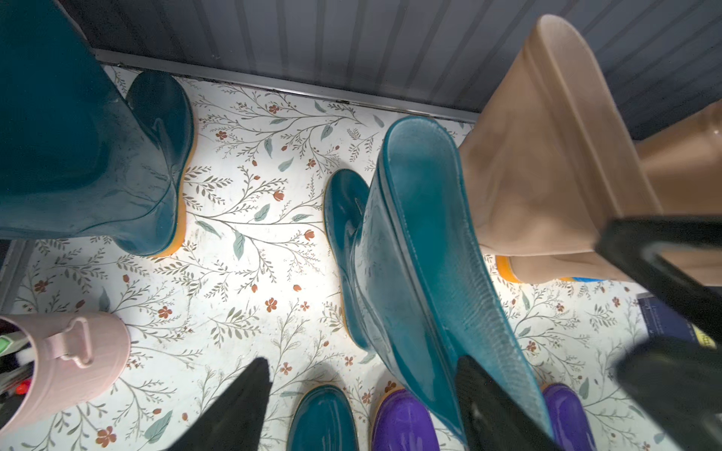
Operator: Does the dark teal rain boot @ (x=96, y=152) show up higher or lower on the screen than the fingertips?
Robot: higher
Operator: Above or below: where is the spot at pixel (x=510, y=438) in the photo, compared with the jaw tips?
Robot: below
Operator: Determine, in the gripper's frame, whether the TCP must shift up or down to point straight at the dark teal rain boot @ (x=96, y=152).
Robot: up
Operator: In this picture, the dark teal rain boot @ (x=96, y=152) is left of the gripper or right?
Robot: left
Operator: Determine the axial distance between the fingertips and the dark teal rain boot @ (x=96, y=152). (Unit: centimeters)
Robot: 13.2cm
